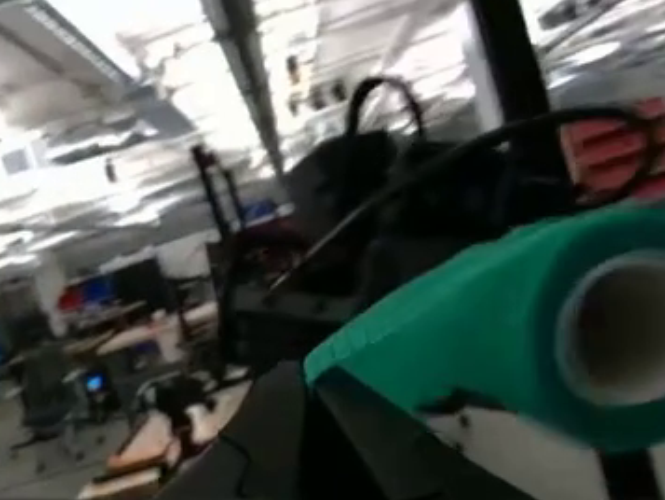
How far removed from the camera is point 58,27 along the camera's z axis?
2.870m

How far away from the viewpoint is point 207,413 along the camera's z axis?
2154 mm

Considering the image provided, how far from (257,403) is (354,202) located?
0.248 metres

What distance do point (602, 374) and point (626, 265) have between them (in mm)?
20

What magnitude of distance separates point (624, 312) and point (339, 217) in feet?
0.705

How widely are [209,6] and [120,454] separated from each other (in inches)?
65.54

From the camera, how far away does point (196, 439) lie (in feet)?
6.321

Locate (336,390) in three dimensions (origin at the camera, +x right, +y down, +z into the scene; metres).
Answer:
(0.000, 0.021, 0.089)

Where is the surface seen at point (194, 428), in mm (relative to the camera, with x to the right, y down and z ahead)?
(-480, 617, 2018)

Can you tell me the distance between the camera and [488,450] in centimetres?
307.8

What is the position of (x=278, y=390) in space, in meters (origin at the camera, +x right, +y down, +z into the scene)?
(-0.008, 0.021, 0.087)

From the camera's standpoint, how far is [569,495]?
251.4 cm

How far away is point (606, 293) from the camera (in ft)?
0.375

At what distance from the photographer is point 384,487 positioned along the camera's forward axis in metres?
0.064

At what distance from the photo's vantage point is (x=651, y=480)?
1.813ft

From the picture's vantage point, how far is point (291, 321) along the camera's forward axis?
9.89 inches
